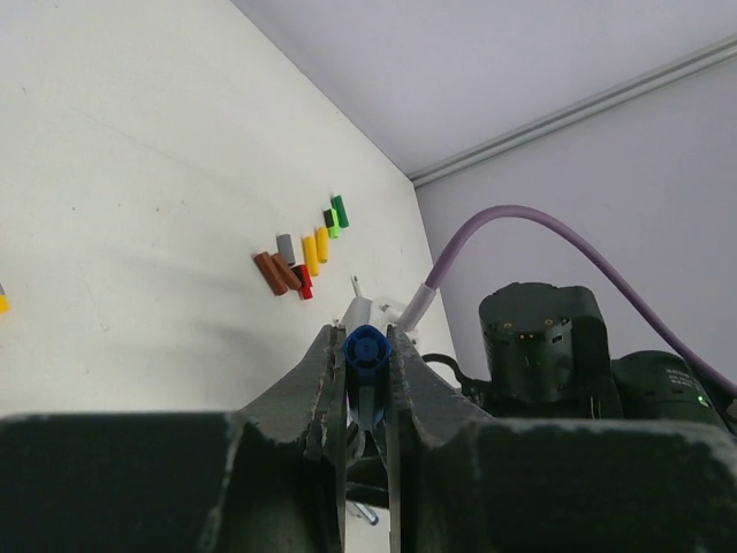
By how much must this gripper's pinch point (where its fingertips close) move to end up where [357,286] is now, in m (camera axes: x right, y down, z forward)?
(-0.014, -0.012, 0.404)

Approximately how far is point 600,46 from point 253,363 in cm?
73.1

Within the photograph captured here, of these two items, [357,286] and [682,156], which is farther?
[682,156]

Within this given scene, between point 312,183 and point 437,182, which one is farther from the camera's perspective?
point 437,182

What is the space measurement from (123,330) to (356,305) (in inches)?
5.40

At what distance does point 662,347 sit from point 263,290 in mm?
672

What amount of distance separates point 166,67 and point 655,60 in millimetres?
804

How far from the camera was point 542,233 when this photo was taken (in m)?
0.855

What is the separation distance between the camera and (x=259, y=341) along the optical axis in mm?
365

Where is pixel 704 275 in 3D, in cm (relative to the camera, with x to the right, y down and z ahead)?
(53.9, -0.8, 71.8)

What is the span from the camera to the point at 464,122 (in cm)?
83.4

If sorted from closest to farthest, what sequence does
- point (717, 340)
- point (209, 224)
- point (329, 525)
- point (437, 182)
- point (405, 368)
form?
point (329, 525), point (405, 368), point (209, 224), point (717, 340), point (437, 182)

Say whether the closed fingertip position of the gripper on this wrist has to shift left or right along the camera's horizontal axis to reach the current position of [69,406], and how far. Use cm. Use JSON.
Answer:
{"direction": "left", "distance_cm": 15.0}

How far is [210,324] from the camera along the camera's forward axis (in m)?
0.324

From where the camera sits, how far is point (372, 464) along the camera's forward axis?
0.321m

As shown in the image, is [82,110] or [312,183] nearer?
[82,110]

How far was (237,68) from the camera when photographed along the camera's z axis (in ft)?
1.537

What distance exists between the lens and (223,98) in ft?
1.409

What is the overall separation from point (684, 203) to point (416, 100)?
48.3cm

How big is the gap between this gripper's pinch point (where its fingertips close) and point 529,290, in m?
0.157

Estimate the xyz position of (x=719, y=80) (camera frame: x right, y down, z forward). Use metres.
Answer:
(0.596, -0.342, 0.761)

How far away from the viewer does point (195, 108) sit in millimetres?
386

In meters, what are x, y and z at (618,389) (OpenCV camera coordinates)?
(0.160, 0.070, 0.287)

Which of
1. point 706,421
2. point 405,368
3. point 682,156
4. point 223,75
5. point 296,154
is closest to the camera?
point 405,368

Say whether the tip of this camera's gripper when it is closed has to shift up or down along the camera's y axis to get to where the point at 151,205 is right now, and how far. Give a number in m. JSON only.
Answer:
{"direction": "up", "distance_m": 0.070}

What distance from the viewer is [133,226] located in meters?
0.291

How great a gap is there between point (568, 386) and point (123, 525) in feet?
0.891
